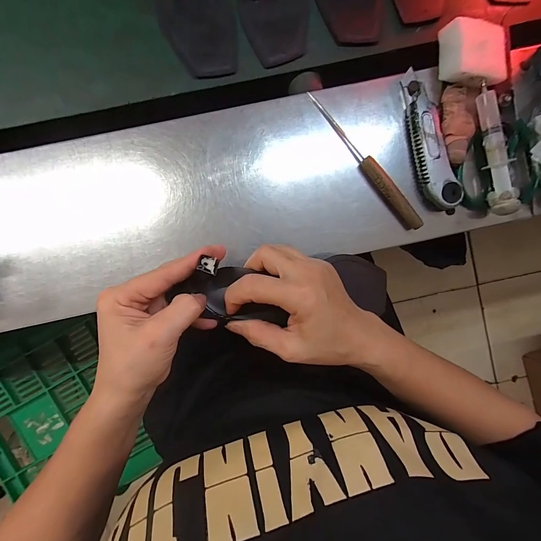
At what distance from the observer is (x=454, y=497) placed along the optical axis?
173 mm

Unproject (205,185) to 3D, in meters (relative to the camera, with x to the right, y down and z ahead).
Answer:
(-0.076, -0.098, 0.349)

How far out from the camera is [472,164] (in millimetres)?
372

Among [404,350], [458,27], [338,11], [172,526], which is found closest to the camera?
[172,526]

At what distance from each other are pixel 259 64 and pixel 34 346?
616mm

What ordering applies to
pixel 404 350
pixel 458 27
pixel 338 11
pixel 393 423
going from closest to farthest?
pixel 393 423 → pixel 404 350 → pixel 458 27 → pixel 338 11

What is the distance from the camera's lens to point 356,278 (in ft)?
1.133

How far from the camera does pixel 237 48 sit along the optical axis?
36.6 cm

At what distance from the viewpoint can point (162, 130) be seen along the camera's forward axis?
1.151ft

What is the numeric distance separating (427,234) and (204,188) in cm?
27.3

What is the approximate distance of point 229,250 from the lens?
0.353m

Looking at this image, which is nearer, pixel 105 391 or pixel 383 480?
pixel 383 480

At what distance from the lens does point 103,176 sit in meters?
0.348

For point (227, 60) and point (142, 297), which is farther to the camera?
point (227, 60)

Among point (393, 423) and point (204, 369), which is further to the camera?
point (204, 369)

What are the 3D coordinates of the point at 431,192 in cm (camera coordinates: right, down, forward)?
(18.5, -9.0, 34.7)

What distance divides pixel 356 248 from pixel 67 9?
1.457 feet

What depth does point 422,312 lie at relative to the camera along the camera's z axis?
1201 millimetres

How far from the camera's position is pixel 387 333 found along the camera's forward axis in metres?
0.263

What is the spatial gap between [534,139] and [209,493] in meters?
0.479

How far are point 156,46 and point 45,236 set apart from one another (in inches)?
10.37

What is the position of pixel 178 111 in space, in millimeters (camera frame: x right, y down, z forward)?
(-111, -194, 366)

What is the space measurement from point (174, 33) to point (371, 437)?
46.7cm
